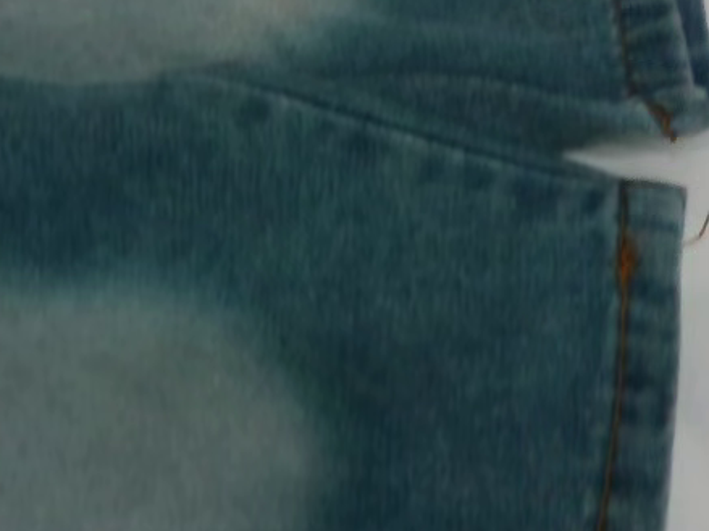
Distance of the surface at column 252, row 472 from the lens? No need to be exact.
Estimated at 0.24 m.
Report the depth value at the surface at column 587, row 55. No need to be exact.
About 0.28 m from the camera.
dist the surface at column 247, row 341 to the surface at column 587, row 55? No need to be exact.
About 0.12 m, straight-line.
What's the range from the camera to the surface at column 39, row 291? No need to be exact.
I'd estimate 0.26 m.
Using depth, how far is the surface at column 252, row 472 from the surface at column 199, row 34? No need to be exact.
About 0.14 m.
